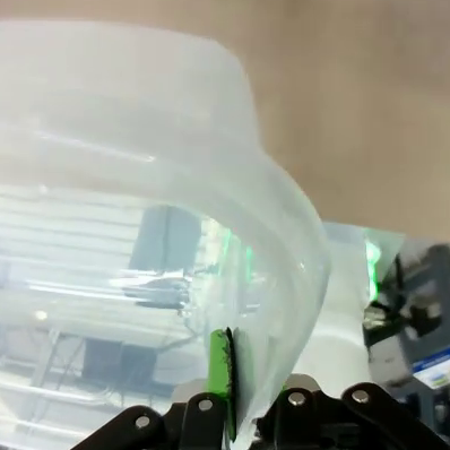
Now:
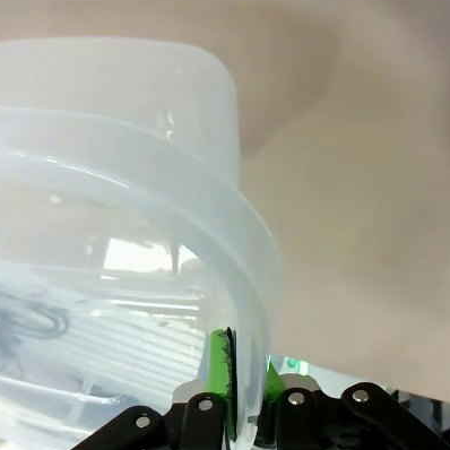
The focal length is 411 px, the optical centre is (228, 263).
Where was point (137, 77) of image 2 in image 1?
out of view
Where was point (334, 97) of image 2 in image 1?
out of view
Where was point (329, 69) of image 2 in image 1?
out of view
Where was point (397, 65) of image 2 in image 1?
out of view
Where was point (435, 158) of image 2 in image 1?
out of view
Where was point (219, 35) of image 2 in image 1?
out of view
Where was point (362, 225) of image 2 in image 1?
out of view
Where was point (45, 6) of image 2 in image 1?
out of view
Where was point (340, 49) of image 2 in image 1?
out of view
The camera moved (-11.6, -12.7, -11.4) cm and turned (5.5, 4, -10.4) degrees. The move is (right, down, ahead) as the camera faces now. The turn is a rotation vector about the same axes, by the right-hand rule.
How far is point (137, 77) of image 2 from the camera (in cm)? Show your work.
Same point in image 1: out of view, so can't triangulate
Depth ~ 23.5 cm
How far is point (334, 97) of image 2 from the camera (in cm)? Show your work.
Same point in image 1: out of view, so can't triangulate
Depth ~ 23.2 cm
